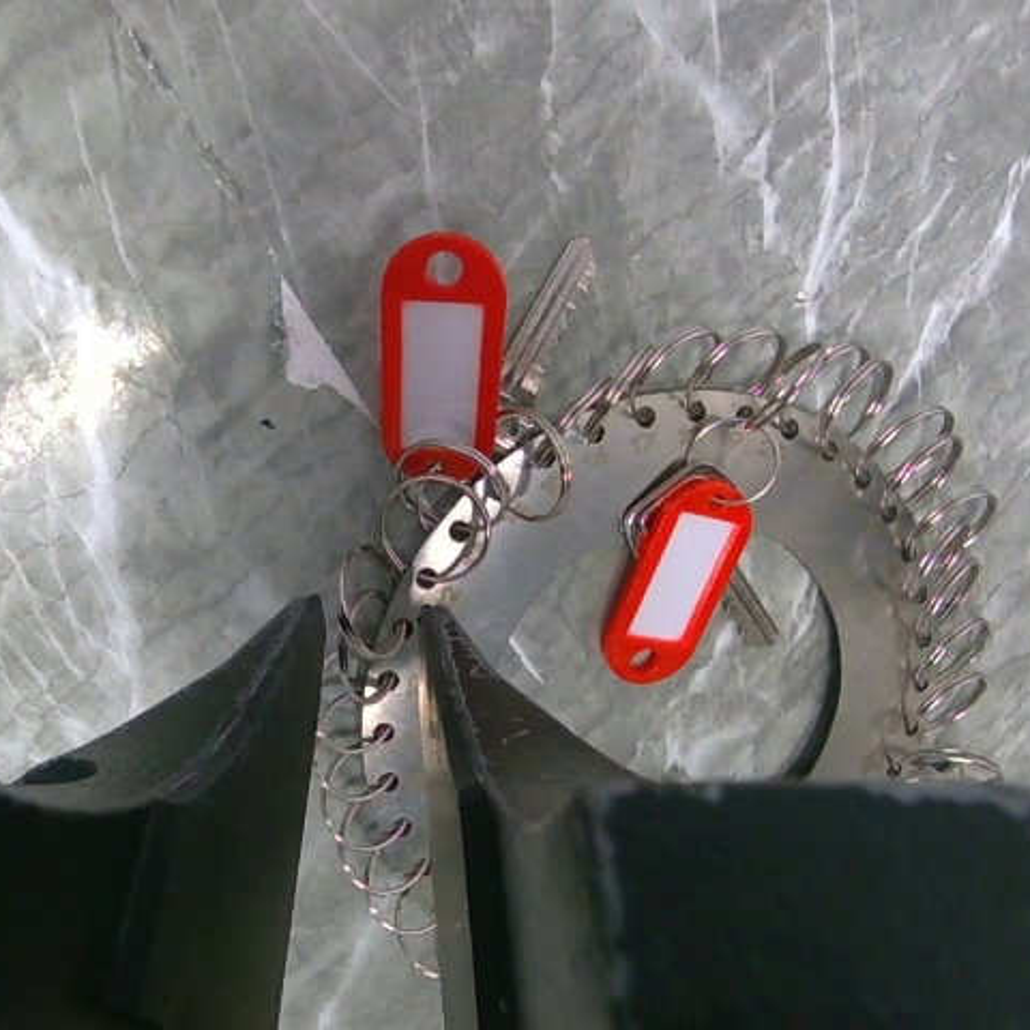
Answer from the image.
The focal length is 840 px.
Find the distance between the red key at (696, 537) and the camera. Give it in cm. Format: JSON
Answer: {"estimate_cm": 17.5}
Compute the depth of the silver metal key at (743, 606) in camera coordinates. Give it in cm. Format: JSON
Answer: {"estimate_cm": 19.1}
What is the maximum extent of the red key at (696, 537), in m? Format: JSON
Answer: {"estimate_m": 0.048}
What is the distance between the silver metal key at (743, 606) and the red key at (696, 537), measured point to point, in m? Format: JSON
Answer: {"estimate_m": 0.028}
